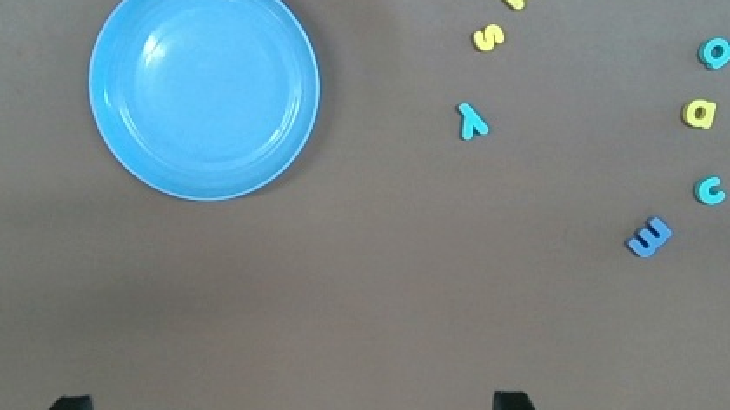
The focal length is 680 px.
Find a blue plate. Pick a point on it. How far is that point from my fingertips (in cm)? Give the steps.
Where the fingertips would meet: pixel (296, 406), depth ≈ 16.4 cm
Blue plate: pixel (204, 66), depth ≈ 59.2 cm
Ahead = object depth − fingertip depth = 59.2 − 16.4 = 42.8 cm
Right of the fingertips ≈ -10.8 cm
Down from the fingertips ≈ -13.7 cm
Straight-line distance = √(ahead² + right² + down²) = √(42.8² + (-10.8)² + (-13.7)²) = 46.2 cm
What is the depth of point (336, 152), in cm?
61.0
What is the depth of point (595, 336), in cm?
63.4
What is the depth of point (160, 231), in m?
0.620
